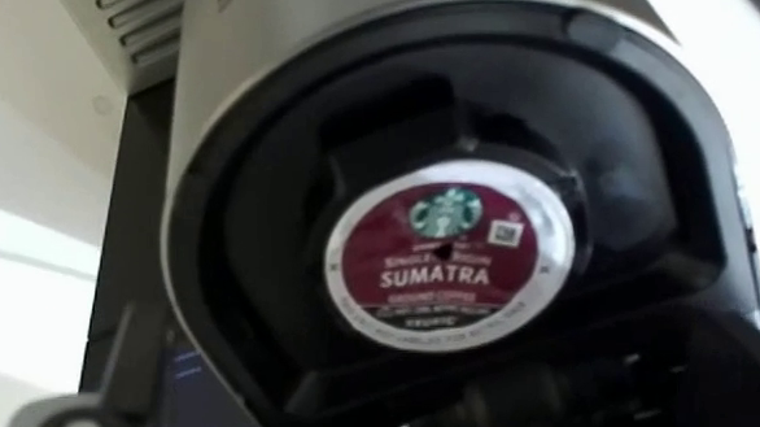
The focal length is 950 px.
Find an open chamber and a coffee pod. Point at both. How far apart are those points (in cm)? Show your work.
Open chamber: pixel (619, 160), depth ≈ 19.4 cm
Coffee pod: pixel (448, 269), depth ≈ 20.0 cm
Gap in the image plane ≈ 4.0 cm
Depth gap = 20.0 - 19.4 = 0.6 cm
Distance = √(gap in the image plane² + depth gap²) = √(4.0² + 0.6²) = 4.0 cm
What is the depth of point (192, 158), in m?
0.182
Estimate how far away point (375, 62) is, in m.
0.175
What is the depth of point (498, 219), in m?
0.190
